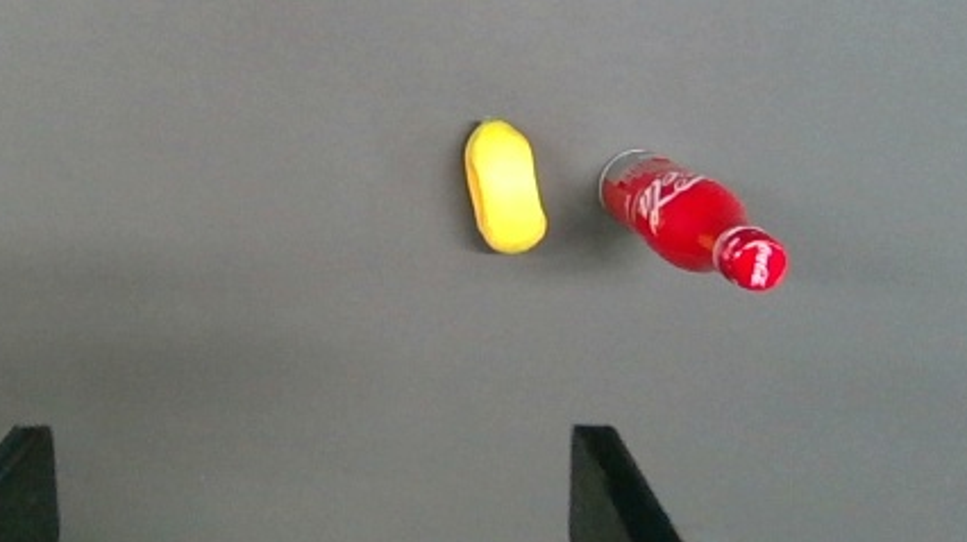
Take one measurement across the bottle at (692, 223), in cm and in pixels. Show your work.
Real size: about 4.9 cm
Edge pixels: (673, 264), (712, 182)
Size in the image = sqrt((712 - 673)^2 + (264 - 182)^2) = 91 px
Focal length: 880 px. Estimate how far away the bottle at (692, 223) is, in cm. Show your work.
Depth = focal length * real size / size in the image = 880 * 4.9 / 91 = 47.4 cm
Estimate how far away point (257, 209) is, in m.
0.581
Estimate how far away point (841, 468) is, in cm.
61.9
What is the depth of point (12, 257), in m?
0.581
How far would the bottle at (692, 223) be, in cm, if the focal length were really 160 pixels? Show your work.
Depth = focal length * real size / size in the image = 160 * 4.9 / 91 = 8.6 cm
